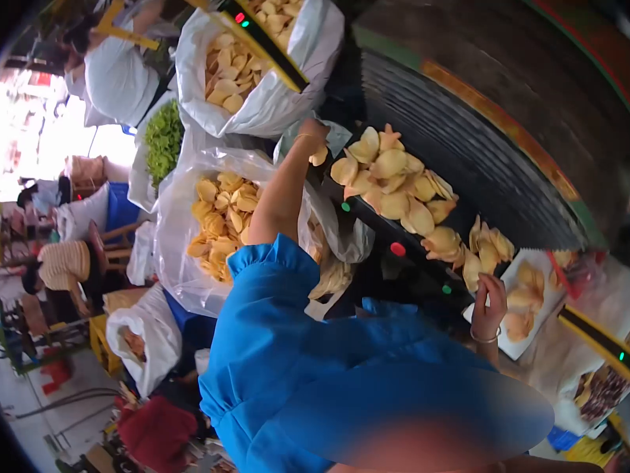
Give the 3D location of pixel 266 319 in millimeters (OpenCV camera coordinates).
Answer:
(-40, 67, 187)

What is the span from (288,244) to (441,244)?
0.367 m

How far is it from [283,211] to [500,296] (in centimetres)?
40.8

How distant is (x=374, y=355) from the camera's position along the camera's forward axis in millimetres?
189

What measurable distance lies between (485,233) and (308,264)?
43.9cm

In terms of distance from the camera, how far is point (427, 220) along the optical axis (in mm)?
480

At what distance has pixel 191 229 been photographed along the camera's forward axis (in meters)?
0.869

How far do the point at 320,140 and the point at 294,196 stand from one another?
19.1 cm

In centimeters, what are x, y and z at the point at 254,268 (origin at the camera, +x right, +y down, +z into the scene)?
(-6.8, 3.6, 26.7)

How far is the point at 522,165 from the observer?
239 millimetres

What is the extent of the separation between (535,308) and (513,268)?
0.440 feet

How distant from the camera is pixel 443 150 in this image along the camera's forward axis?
388 mm

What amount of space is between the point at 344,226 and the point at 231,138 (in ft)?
1.948

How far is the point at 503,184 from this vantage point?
30.5 cm

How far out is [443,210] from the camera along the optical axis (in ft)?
1.630

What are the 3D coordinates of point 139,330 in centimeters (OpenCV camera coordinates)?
(-99.4, 51.3, 102.2)

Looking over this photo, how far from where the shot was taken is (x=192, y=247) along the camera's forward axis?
80.8cm

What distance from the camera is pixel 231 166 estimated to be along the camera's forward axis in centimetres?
63.0
